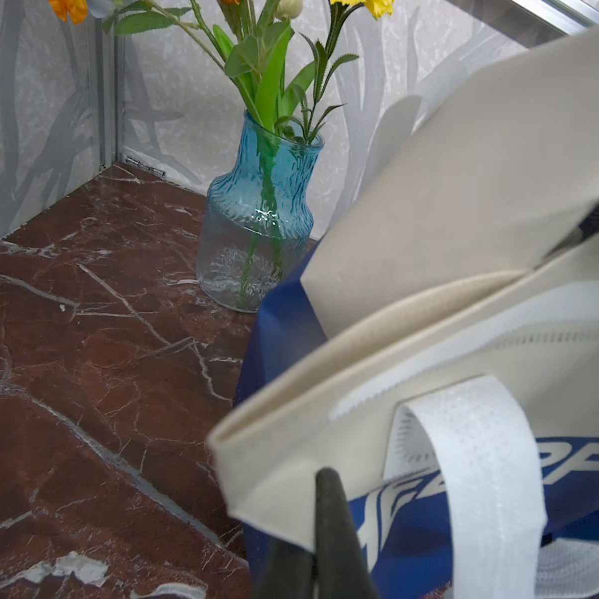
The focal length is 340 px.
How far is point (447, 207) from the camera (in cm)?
7.4
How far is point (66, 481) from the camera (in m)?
0.239
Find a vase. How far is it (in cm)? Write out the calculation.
Location: (256, 225)
Edges: (237, 310), (277, 135)
Span in the image = √((277 - 237)² + (310 - 135)²) = 180 px
Real span ≈ 18.8 cm
Depth = focal length · real span / span in the image = 340 · 18.8 / 180 = 35.5 cm
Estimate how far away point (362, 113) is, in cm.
51.1
